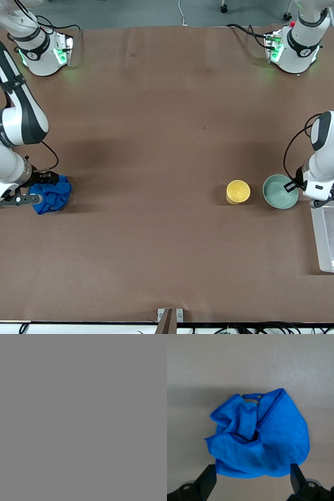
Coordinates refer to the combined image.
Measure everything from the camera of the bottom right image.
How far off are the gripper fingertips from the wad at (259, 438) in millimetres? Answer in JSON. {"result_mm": 35}
